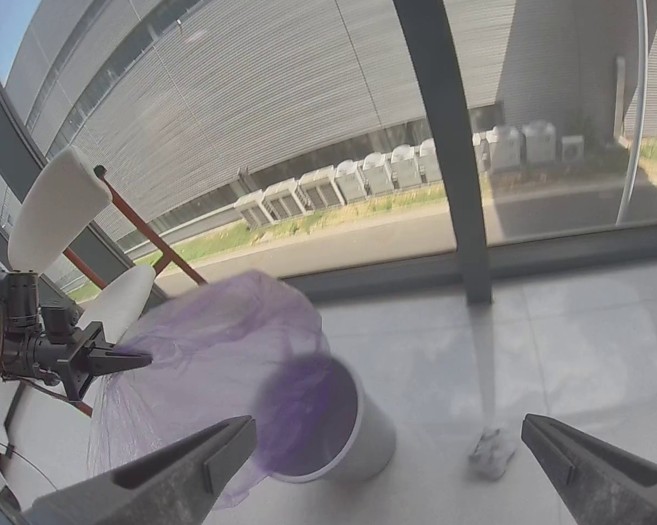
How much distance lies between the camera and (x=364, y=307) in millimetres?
839

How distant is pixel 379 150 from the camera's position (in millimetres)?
628

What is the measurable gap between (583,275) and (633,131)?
0.39 meters

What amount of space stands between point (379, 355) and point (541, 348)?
397 mm

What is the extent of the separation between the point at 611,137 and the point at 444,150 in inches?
17.79

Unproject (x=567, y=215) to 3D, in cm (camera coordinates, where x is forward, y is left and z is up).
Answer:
(58.5, -62.5, 13.7)

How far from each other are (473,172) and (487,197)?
263 mm

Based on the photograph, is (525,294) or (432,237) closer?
(525,294)

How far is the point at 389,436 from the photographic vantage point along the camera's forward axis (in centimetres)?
50.0

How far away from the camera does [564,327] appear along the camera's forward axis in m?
0.50

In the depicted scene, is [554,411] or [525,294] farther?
[525,294]

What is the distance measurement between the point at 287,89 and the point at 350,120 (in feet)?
0.51

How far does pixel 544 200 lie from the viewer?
1.918 feet

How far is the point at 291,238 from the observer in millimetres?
929

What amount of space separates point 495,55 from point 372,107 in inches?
10.74

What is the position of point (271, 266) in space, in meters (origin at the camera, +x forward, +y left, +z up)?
(1.058, 0.210, -0.013)

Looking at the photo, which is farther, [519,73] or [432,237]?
[432,237]

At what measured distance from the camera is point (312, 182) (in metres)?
0.76

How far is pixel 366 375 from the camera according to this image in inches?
26.78

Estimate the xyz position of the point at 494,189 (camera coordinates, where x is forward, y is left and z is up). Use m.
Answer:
(0.620, -0.404, 0.189)

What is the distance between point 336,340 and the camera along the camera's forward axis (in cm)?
80.2
